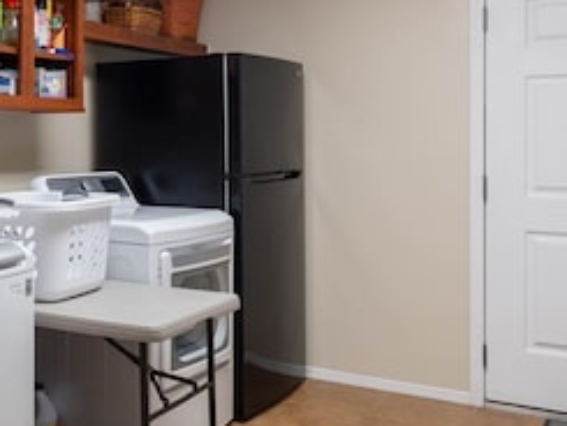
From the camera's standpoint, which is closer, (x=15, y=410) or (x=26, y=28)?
(x=15, y=410)

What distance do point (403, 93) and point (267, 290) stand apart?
1.12m

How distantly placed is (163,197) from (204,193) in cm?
23

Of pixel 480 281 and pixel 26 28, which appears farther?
pixel 480 281

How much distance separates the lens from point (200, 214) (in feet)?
10.8

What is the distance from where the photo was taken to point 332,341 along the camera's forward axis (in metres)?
4.12

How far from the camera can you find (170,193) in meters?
3.55

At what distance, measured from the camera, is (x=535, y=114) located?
3.74 m

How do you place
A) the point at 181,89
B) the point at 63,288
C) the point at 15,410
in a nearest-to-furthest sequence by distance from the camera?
1. the point at 15,410
2. the point at 63,288
3. the point at 181,89

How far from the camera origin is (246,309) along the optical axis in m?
3.46

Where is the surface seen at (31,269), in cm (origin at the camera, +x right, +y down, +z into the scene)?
(-69, 16, 211)

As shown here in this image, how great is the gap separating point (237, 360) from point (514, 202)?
1.40 metres

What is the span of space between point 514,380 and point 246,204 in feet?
4.70

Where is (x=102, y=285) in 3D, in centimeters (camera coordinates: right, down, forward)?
(-61, 25, 266)

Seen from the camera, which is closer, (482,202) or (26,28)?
(26,28)

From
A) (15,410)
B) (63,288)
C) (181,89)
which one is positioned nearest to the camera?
(15,410)

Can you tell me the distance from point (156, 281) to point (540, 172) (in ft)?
5.87

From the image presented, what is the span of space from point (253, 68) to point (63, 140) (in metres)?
0.92

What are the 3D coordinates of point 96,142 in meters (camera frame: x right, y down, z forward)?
(-0.90, -0.34, 3.76)

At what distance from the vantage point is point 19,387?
207cm

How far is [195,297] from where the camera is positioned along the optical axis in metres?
2.52

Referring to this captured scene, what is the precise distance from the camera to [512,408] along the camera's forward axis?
3.86 meters

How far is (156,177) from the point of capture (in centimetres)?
358
